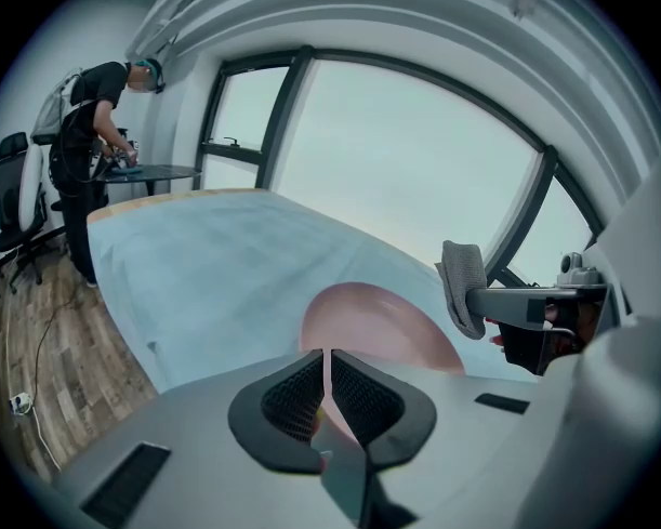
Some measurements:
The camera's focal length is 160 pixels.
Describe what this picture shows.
A wide-angle view over a gripper shows a pink dish on a blue-covered table by large windows, with a person in dark clothes and headgear working at another table in the background.
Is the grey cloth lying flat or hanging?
The grey cloth is hanging draped over the end of a grey arm-like part.
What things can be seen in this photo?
There is a table with a light blue cover, a pink plate, a grey cloth, gripper jaws, a person at a small dark table, office chairs and large windows.
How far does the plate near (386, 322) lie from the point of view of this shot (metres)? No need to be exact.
about 0.26 meters
